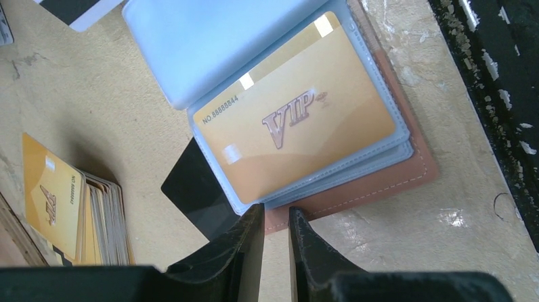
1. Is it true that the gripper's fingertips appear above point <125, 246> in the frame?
yes
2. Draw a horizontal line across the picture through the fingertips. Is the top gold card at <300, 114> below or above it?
above
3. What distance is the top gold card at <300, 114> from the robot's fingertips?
52 mm
